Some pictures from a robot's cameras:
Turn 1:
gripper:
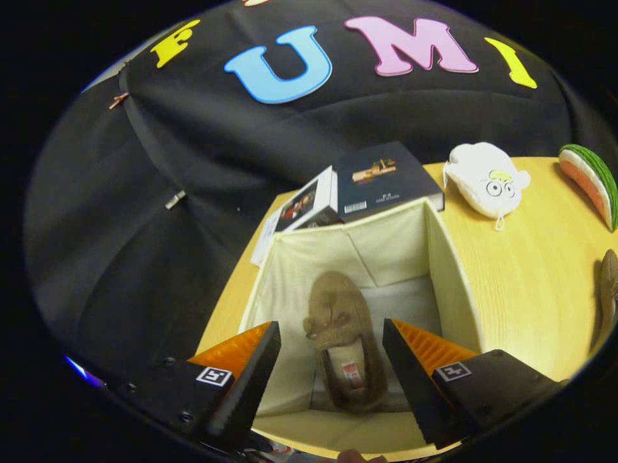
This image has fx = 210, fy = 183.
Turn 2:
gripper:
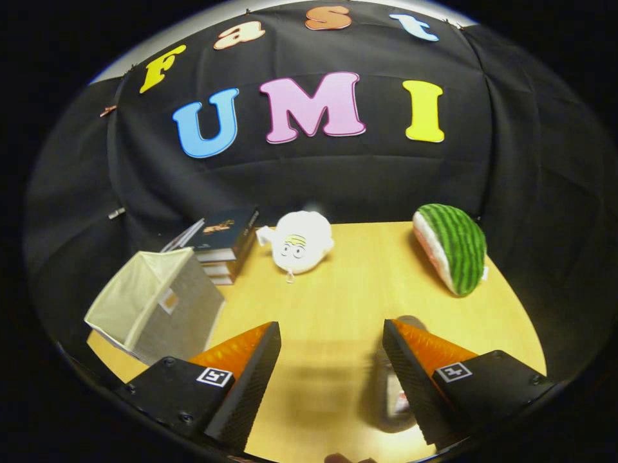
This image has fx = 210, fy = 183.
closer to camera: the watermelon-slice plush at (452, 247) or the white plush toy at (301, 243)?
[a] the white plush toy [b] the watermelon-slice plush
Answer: b
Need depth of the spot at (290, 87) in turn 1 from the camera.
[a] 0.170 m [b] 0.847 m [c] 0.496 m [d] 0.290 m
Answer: c
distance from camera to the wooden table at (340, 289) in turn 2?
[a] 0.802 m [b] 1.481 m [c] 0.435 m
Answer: c
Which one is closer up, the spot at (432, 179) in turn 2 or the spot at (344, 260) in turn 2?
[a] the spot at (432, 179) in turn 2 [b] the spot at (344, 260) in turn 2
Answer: b
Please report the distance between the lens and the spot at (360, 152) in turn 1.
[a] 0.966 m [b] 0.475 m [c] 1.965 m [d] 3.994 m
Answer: b
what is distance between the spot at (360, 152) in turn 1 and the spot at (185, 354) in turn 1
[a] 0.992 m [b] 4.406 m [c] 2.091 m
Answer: a
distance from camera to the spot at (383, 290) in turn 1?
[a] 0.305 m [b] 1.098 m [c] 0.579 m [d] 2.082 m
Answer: a
